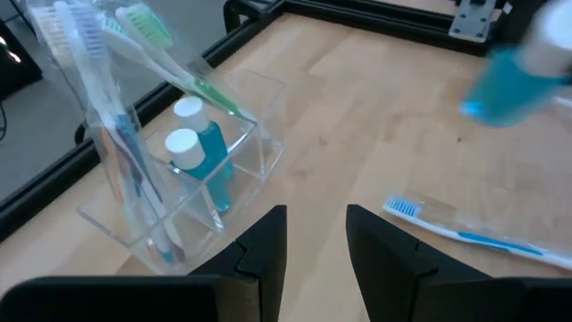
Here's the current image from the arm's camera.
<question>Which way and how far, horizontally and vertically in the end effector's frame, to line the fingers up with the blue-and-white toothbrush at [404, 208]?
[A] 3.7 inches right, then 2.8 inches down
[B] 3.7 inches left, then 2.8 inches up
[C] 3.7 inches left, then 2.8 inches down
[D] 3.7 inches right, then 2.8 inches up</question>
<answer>[A]</answer>
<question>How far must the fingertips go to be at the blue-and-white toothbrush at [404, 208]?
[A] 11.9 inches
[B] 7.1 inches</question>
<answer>[B]</answer>
